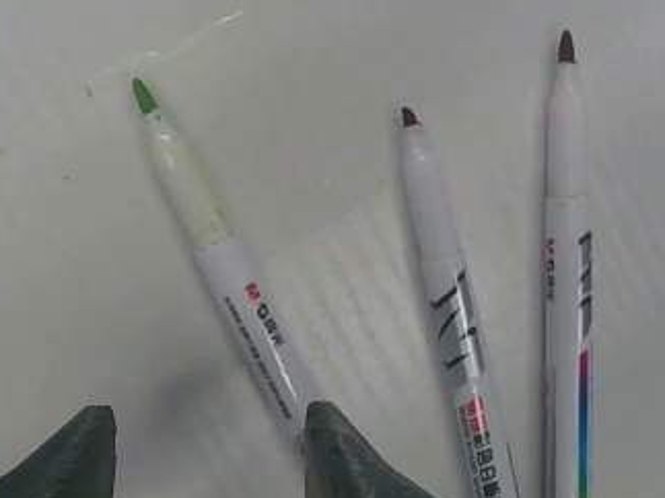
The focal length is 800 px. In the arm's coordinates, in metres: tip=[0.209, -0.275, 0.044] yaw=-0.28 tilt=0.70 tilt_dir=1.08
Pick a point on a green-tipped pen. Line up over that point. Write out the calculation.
Green-tipped pen: pixel (223, 258)
Spot straight below the gripper: (191, 379)
Offset right in the image ≈ 0.007 m
Offset up in the image ≈ 0.027 m
Image right, in the arm's axes = (cos(yaw), sin(yaw)) = (cos(-0.28), sin(-0.28)) = (0.961, -0.276)
Image up, in the arm's axes = (-sin(yaw), cos(yaw)) = (0.276, 0.961)
Move = offset right · image right + offset up · image up = 0.007 · (0.961, -0.276) + 0.027 · (0.276, 0.961) = (0.014, 0.024) m
Target = tip + move = (0.209, -0.275) + (0.014, 0.024) = (0.223, -0.251) m
Length of the move = √(0.014² + 0.024²) = 0.028 m
Lined up before moving (within 0.02 m)? 0.028 ≥ 0.02, so no
